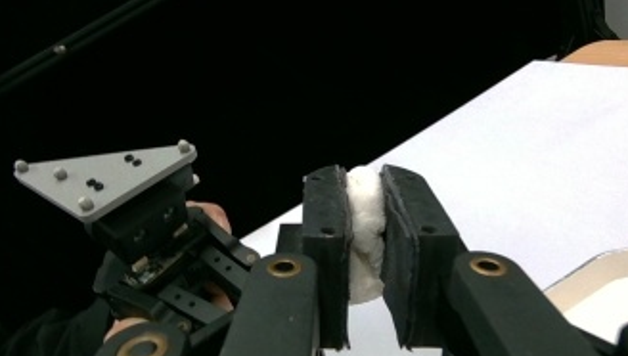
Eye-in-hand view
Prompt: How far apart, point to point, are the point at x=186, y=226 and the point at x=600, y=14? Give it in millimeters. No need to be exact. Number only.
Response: 1291

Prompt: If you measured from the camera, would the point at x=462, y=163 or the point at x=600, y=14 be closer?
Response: point at x=462, y=163

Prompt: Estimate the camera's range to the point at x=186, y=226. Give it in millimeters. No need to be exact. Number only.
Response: 232

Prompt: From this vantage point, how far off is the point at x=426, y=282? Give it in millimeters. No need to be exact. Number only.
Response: 76

